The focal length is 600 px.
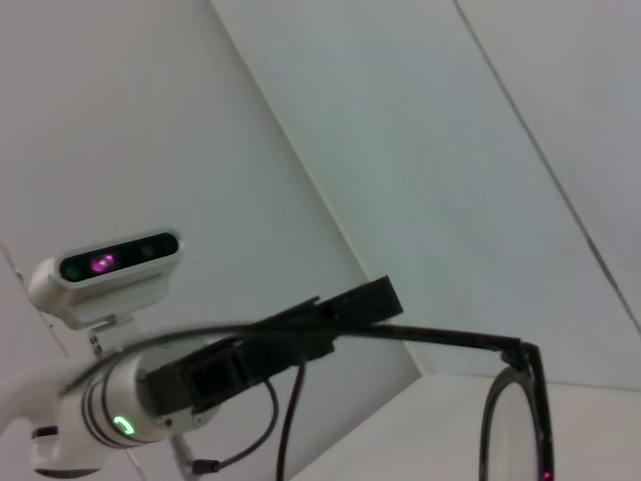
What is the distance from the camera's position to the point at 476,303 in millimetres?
673

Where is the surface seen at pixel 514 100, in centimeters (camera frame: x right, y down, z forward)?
(14.9, -11.3, 48.6)

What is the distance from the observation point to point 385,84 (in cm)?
61.6

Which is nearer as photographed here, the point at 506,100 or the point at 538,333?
the point at 506,100

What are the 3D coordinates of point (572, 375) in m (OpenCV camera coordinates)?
(0.240, 0.130, 0.599)

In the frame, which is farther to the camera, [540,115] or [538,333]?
[538,333]

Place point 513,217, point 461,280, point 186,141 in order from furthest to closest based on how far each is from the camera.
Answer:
point 186,141 → point 461,280 → point 513,217

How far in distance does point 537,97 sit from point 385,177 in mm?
256

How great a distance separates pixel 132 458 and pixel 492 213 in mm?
501

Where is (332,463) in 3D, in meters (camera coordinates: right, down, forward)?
(0.006, 0.274, 0.755)

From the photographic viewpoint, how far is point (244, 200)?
802mm

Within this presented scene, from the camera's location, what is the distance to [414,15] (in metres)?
0.54

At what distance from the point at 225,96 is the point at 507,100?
43.1cm

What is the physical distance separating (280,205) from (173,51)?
241 mm

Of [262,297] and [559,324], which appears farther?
[262,297]

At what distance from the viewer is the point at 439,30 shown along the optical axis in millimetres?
517

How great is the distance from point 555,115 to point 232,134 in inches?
18.12

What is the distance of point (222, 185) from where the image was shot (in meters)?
0.79

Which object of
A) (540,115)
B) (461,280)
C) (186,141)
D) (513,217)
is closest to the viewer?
(540,115)

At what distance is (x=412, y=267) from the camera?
2.458 ft

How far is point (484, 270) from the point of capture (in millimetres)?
630

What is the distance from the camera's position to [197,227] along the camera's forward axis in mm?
775

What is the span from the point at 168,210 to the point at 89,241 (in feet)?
0.33
